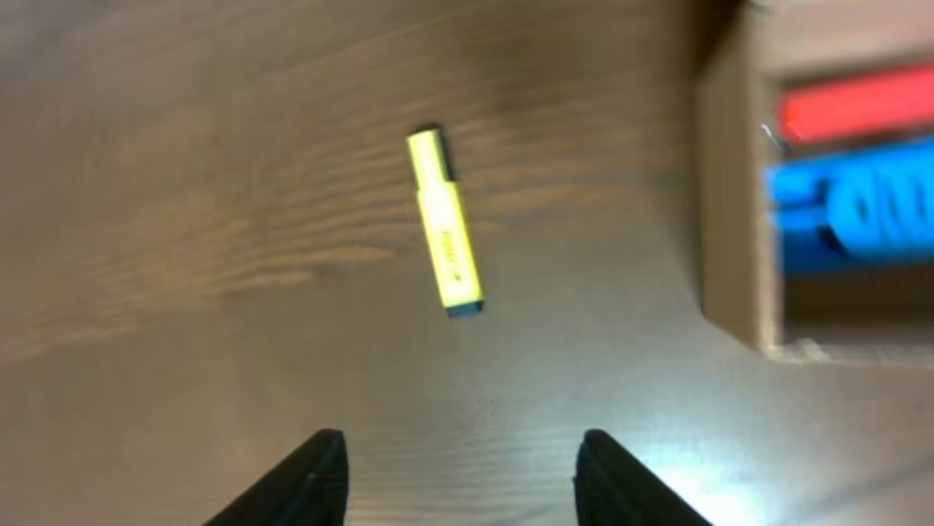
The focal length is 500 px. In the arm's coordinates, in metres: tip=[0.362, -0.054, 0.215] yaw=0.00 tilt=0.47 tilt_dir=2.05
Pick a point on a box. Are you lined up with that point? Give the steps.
Box: at (863, 314)
Where the gripper would land: (535, 318)
Error right in the image ≈ 0.179 m
Error up in the image ≈ 0.010 m
Image right, in the arm's axes = (cos(yaw), sin(yaw)) = (cos(0.00), sin(0.00)) = (1.000, 0.000)
Image up, in the arm's axes = (-sin(yaw), cos(yaw)) = (0.000, 1.000)
Move = error right · image right + error up · image up = 0.179 · (1.000, 0.000) + 0.010 · (0.000, 1.000) = (0.179, 0.010) m
Target = tip + move = (0.362, -0.054) + (0.179, 0.010) = (0.541, -0.044) m
Length of the move = √(0.179² + 0.010²) = 0.179 m
Lined up (within 0.02 m)? 0.179 ≥ 0.02, so no
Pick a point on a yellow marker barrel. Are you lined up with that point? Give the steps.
Yellow marker barrel: at (444, 223)
Where the gripper would land: (535, 318)
Error right in the image ≈ -0.055 m
Error up in the image ≈ 0.059 m
Image right, in the arm's axes = (cos(yaw), sin(yaw)) = (cos(0.00), sin(0.00)) = (1.000, 0.000)
Image up, in the arm's axes = (-sin(yaw), cos(yaw)) = (0.000, 1.000)
Move = error right · image right + error up · image up = -0.055 · (1.000, 0.000) + 0.059 · (0.000, 1.000) = (-0.055, 0.059) m
Target = tip + move = (0.362, -0.054) + (-0.055, 0.059) = (0.307, 0.005) m
Length of the move = √((-0.055)² + 0.059²) = 0.081 m
Lined up (within 0.02 m)? 0.081 ≥ 0.02, so no
